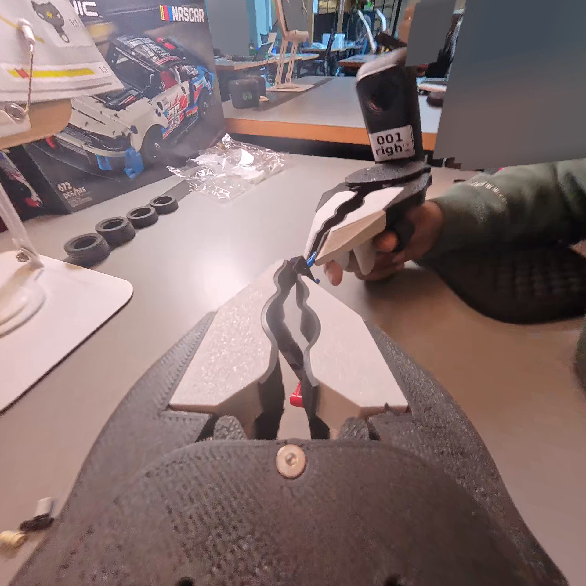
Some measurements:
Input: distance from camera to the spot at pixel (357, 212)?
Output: 189 millimetres
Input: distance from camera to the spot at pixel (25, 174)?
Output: 363 millimetres
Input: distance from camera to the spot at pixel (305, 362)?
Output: 77 millimetres
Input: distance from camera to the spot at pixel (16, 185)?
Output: 373 millimetres
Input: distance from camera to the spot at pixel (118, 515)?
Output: 43 millimetres
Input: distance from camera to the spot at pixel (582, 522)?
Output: 148 millimetres
